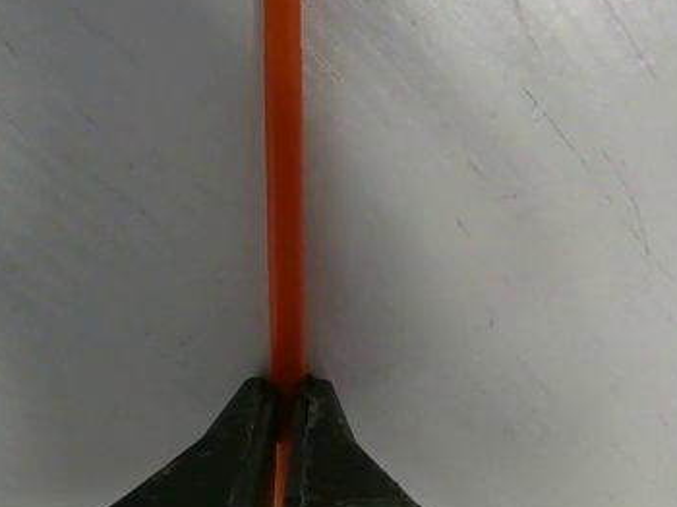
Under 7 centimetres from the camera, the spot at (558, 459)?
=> no
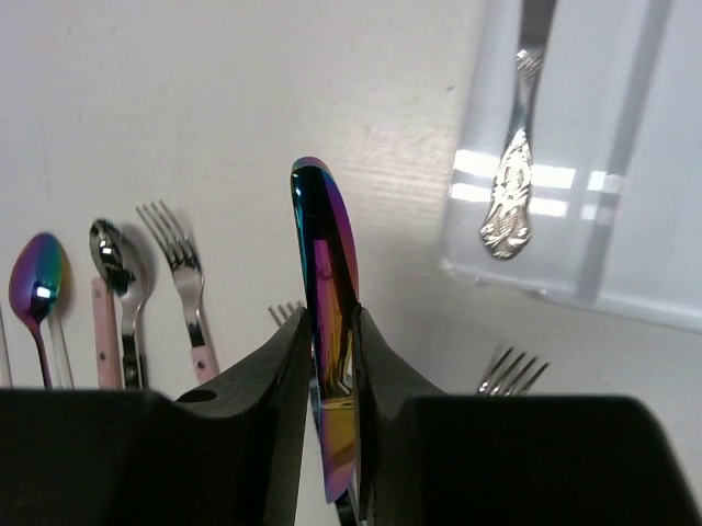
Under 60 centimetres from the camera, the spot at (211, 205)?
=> yes
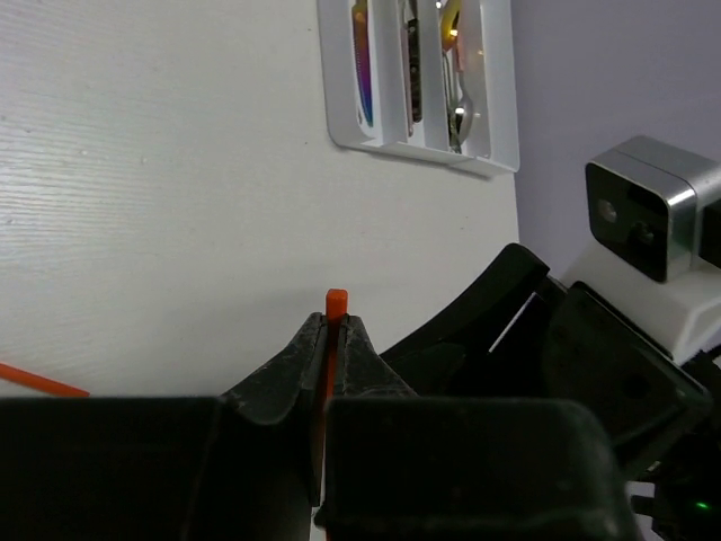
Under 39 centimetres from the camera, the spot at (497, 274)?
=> yes
